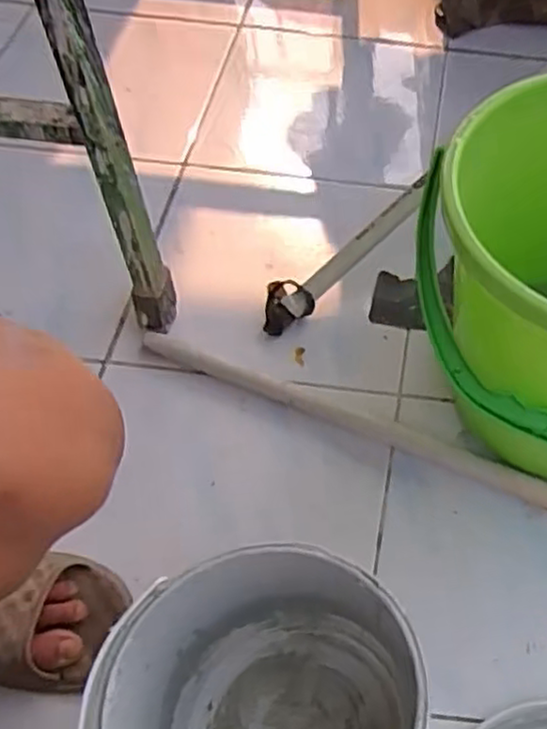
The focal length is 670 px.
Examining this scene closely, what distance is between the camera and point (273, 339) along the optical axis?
72.7cm

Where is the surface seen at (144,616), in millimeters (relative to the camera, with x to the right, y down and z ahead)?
(-71, 148, 400)

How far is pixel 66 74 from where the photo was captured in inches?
24.21

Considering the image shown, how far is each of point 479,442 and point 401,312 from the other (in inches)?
7.11

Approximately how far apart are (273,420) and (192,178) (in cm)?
37.2

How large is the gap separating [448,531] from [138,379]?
0.348 metres

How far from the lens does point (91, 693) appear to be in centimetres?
37.8

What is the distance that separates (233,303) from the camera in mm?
776

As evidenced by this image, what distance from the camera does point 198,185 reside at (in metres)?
0.895

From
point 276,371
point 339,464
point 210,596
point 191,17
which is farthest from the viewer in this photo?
point 191,17

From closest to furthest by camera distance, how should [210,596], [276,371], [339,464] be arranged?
[210,596] < [339,464] < [276,371]

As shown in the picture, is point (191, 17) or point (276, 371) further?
point (191, 17)

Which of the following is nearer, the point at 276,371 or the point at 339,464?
the point at 339,464

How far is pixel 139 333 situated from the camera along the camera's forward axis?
752mm

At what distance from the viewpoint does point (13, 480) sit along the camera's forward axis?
0.911 ft

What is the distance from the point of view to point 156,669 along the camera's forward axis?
433 millimetres

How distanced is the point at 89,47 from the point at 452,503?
479 mm

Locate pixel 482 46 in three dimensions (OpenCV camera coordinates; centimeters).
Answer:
(32.2, -46.7, 103.0)

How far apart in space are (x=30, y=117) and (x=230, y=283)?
23.4 centimetres

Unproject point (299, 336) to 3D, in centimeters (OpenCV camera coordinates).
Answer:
(3.5, -2.5, 72.7)

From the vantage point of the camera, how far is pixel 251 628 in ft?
1.764

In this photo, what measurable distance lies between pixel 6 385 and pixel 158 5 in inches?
39.53
